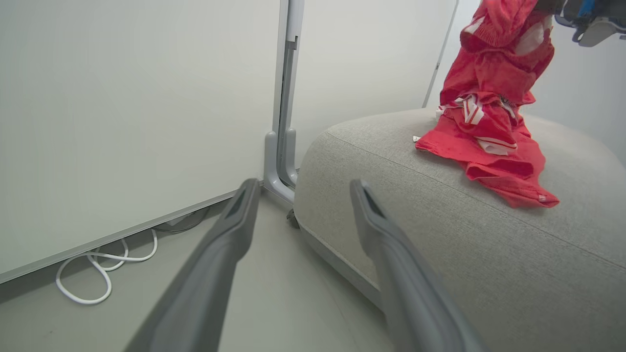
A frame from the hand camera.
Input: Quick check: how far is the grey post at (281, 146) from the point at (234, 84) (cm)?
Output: 25.4
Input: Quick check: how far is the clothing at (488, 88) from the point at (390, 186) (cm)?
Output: 23.0
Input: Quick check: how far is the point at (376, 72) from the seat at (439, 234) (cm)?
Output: 79.9
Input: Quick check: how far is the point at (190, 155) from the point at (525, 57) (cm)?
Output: 65.5
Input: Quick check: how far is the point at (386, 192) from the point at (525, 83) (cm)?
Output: 27.6
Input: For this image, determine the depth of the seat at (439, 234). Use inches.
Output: 12.4
